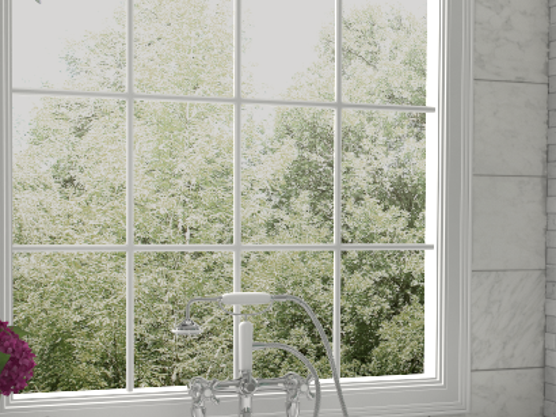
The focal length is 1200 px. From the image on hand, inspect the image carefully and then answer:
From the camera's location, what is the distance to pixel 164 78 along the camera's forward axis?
941 cm

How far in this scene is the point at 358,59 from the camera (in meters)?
9.89

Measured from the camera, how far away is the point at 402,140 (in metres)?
10.0

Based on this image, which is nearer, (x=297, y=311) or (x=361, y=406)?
(x=361, y=406)

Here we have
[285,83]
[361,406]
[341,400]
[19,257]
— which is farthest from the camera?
[285,83]

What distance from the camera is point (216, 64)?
9525 mm

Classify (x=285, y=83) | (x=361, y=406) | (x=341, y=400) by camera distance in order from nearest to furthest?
(x=341, y=400) < (x=361, y=406) < (x=285, y=83)

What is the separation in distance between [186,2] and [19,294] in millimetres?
2556

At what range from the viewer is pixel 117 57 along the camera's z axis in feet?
30.5

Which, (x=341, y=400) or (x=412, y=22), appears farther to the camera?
(x=412, y=22)

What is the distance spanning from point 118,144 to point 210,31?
114 centimetres

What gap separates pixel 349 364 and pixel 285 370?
1.81ft

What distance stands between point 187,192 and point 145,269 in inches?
26.8

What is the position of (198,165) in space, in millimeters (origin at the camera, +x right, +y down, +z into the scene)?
(-611, -335, 9482)

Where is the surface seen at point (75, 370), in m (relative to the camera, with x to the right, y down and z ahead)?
(-1.52, 1.22, 9.19)

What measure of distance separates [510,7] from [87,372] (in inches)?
218

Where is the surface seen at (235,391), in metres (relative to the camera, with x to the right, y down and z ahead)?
(-0.14, 0.62, 4.10)

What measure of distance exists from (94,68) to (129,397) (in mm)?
5425

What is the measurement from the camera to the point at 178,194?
9438 millimetres

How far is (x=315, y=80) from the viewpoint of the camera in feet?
32.1

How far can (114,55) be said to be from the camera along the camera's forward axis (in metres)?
9.29

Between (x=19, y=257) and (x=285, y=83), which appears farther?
(x=285, y=83)

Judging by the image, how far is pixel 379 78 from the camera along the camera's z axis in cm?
994
